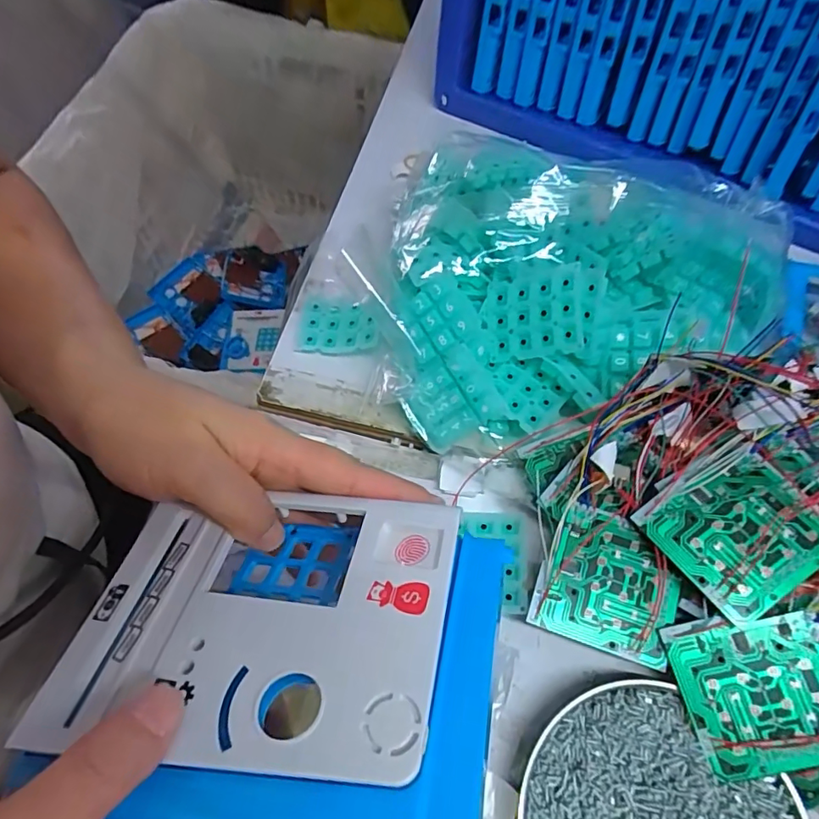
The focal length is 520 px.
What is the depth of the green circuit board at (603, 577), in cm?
28.2
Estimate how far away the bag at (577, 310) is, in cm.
34.6
